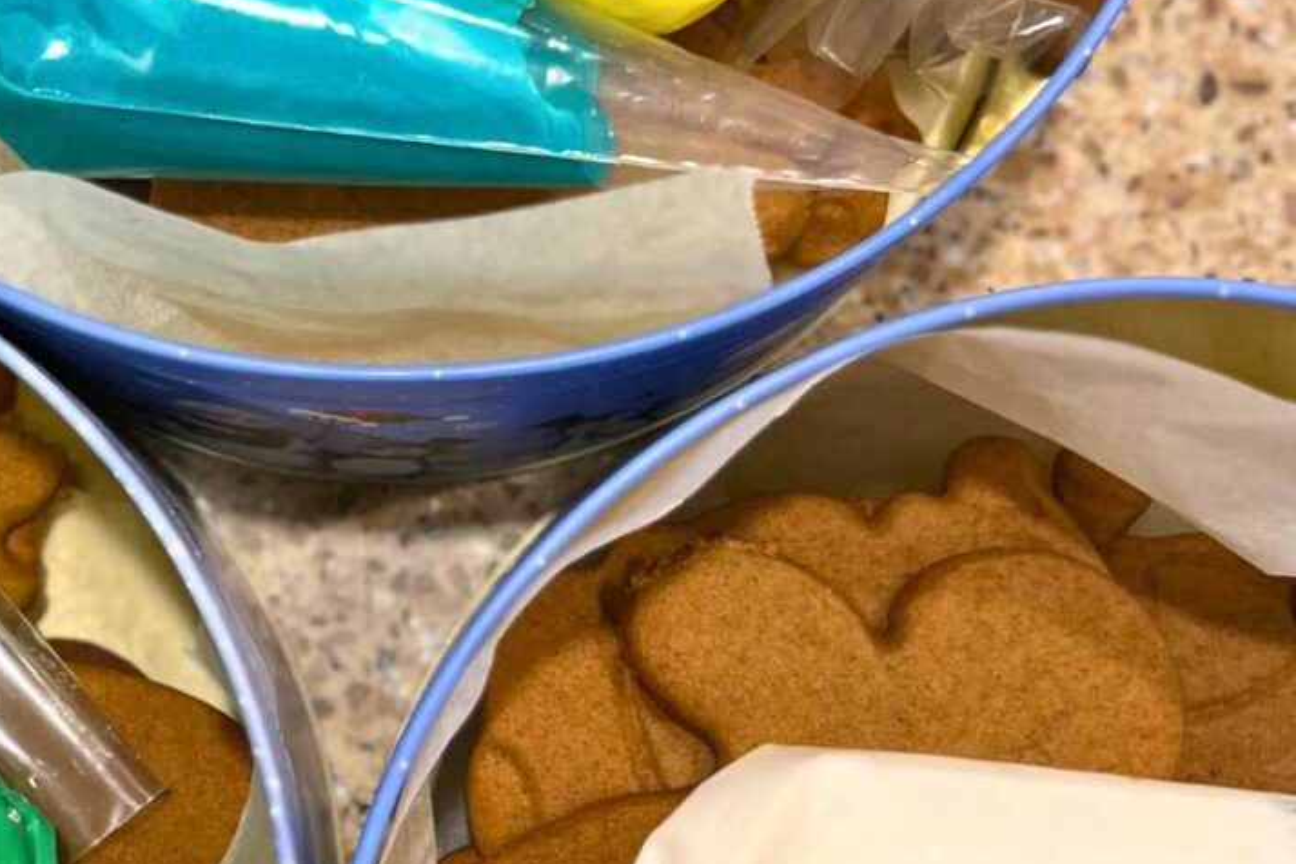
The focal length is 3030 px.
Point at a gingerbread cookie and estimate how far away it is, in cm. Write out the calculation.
Position in the image: (915, 668)
Edges: (625, 634), (1177, 685)
Size in the image = √((1177 − 625)² + (685 − 634)²) = 554 px
Actual size ≈ 7.3 cm
Depth = focal length × actual size ÷ size in the image = 3030 × 7.3 ÷ 554 = 39.9 cm
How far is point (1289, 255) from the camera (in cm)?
47.6
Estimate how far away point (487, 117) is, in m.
0.380
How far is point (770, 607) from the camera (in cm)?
40.3
